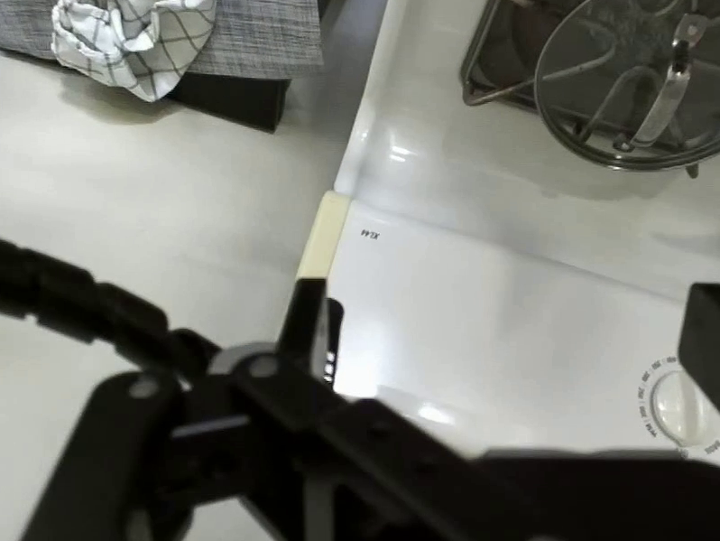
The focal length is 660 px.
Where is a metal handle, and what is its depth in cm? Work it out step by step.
Location: (693, 23)
Edge pixels: (646, 145), (699, 15)
Span in the image = √((699 − 646)² + (145 − 15)²) = 140 px
Real span ≈ 9.8 cm
Depth = focal length × real span ÷ span in the image = 660 × 9.8 ÷ 140 = 46.2 cm
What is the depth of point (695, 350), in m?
0.155
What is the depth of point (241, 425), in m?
0.110
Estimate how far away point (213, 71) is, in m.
0.801
